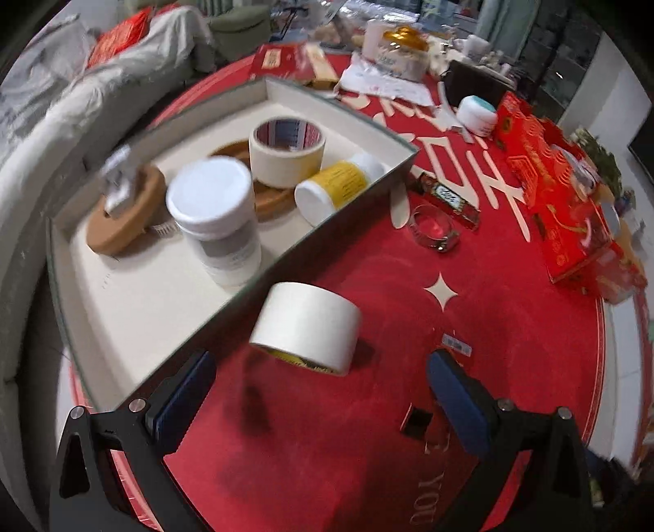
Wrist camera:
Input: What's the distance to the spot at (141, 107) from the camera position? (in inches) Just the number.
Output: 27.3
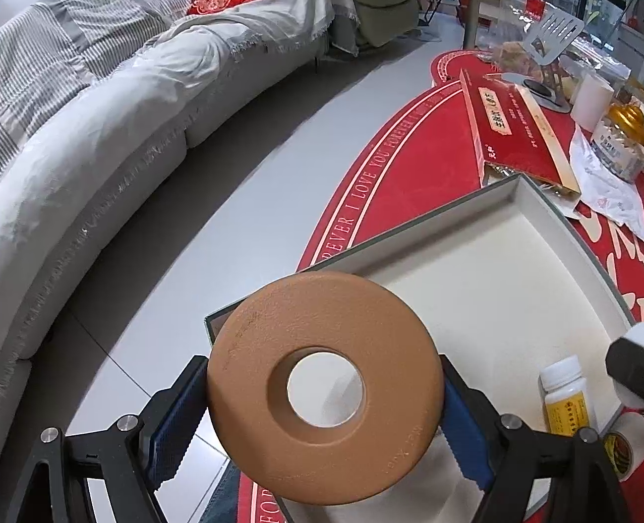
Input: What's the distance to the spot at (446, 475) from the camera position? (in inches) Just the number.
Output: 5.6
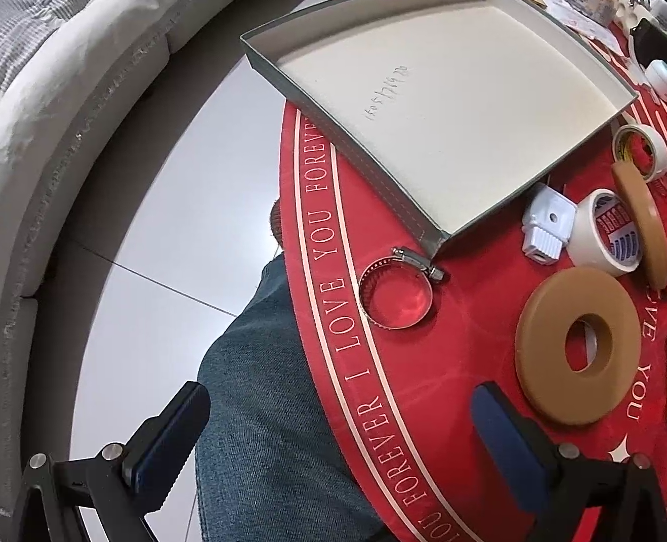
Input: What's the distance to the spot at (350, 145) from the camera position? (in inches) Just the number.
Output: 5.8
